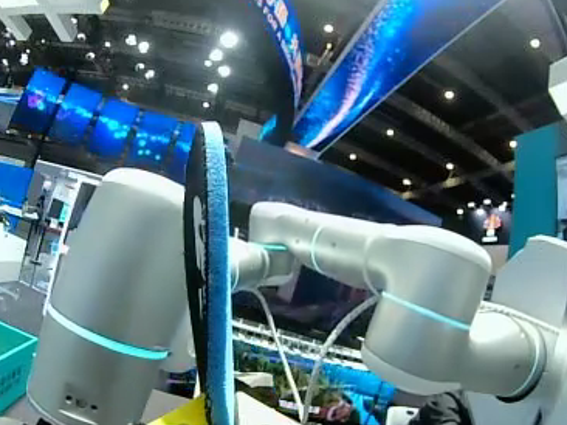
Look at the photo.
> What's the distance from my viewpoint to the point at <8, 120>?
~507.4 cm
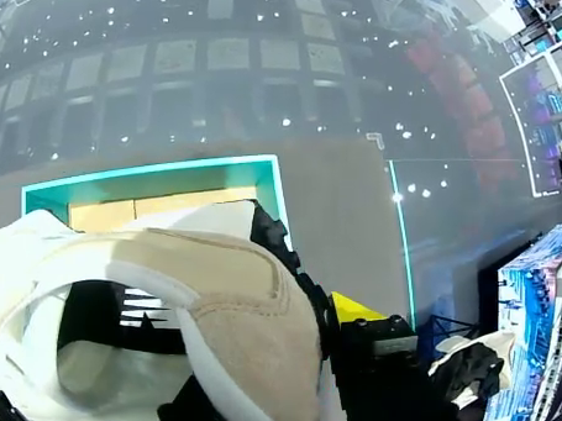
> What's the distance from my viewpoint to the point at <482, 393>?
~83.8 cm
